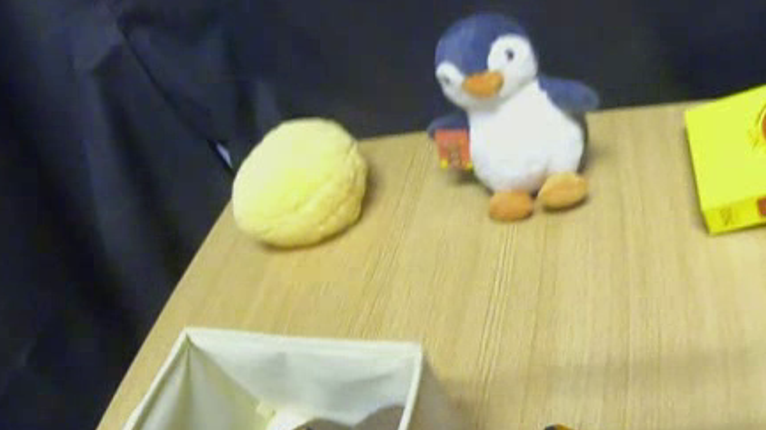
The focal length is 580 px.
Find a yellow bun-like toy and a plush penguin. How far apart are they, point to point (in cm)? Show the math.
Yellow bun-like toy: at (299, 184), depth ≈ 61.2 cm
Plush penguin: at (526, 108), depth ≈ 55.6 cm
Difference across the image ≈ 24.8 cm
Depth difference = 61.2 − 55.6 = 5.6 cm
Total distance = √(difference across the image² + depth difference²) = √(24.8² + 5.6²) = 25.4 cm
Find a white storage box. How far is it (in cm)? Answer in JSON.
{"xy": [243, 383], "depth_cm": 41.3}
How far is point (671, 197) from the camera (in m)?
0.56
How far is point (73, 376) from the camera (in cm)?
84.3
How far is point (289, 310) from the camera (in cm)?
60.2
